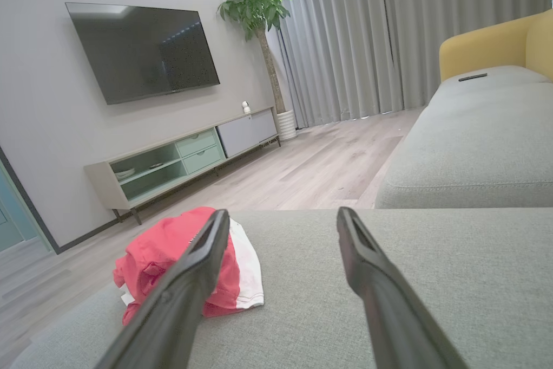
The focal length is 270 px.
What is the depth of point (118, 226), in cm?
206.3
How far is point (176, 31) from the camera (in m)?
2.481
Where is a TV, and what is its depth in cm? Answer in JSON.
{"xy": [145, 47], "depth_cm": 224.4}
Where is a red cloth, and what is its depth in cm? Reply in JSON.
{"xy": [155, 250], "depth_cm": 30.8}
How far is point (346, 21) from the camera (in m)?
3.329
